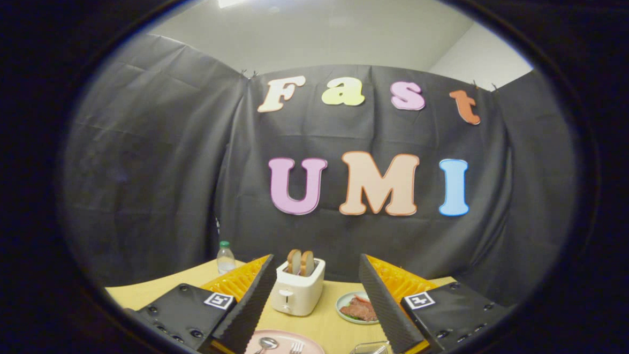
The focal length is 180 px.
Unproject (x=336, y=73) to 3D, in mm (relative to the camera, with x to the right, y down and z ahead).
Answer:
(136, -795, 971)

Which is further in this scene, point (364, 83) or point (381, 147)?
point (364, 83)

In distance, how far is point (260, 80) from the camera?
1148 mm

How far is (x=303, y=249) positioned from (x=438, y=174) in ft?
2.513

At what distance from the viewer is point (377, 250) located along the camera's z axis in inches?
27.03

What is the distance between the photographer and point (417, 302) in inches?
2.04

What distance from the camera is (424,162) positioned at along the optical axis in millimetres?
713

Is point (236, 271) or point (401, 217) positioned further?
point (401, 217)

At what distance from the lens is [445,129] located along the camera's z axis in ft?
2.332

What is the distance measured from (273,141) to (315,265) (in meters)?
0.743

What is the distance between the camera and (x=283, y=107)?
0.990 m

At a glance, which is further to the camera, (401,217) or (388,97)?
(388,97)

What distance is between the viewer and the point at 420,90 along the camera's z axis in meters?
0.799

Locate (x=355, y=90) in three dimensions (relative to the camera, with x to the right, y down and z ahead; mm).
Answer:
(232, -587, 898)

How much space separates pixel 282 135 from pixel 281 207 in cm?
44.3

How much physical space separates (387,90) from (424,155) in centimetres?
49.4

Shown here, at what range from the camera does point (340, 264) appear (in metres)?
0.716

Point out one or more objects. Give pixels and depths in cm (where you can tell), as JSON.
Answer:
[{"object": "pale wooden bench", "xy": [138, 294]}, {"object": "white toaster", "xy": [298, 294], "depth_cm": 35.2}, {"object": "spoon", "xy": [264, 344]}]
